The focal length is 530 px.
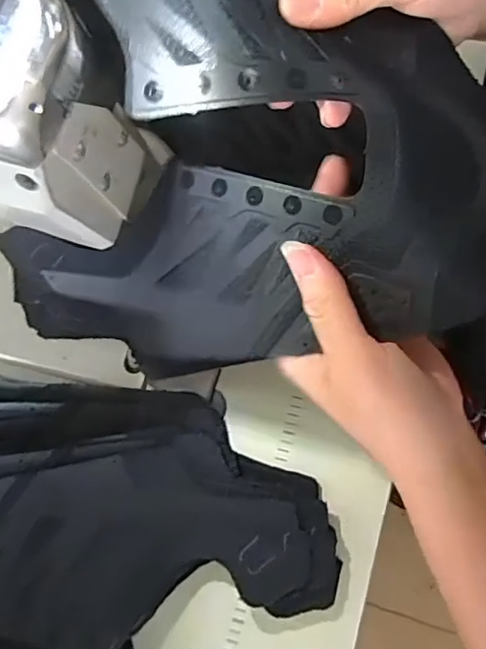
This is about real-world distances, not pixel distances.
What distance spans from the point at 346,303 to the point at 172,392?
14.9 centimetres

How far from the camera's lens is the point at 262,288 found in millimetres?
235

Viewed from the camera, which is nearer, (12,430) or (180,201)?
(180,201)

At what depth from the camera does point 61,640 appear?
32.5 centimetres

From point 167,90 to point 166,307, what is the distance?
0.362 ft

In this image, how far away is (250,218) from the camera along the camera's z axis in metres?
0.23

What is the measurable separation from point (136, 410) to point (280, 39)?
218 millimetres

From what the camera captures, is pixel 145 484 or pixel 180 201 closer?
pixel 180 201

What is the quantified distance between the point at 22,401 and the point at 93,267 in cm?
9.5

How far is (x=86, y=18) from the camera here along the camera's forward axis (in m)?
0.20

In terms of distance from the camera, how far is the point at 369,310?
0.22m

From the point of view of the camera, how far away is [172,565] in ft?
1.05

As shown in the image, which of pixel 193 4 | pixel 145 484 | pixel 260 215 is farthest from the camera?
pixel 145 484

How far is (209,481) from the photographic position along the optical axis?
0.32m

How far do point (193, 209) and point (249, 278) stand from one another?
0.04 metres

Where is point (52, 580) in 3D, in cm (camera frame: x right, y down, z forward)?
(-9.7, 12.9, 33.1)

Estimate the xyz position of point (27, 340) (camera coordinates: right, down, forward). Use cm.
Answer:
(-12.3, 0.4, 34.0)

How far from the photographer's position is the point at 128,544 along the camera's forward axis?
0.33 m

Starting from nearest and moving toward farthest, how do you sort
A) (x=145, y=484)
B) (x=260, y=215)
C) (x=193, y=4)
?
(x=193, y=4), (x=260, y=215), (x=145, y=484)

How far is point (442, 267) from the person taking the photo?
8.21 inches

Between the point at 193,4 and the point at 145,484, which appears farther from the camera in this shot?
the point at 145,484

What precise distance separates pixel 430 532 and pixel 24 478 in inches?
8.56

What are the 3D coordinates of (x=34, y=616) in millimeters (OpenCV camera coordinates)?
(-104, 145, 329)
